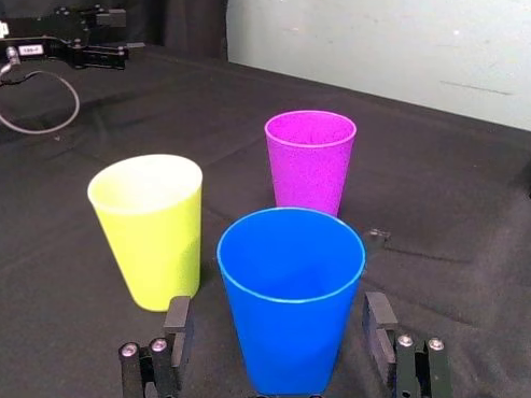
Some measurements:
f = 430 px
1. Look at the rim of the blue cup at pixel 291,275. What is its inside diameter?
around 0.062 m
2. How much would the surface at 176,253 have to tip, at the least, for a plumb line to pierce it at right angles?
around 83°
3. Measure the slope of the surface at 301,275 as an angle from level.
around 87°
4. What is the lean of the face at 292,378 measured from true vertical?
around 9°
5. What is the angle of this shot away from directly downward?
around 57°
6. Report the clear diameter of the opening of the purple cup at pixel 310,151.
around 0.062 m
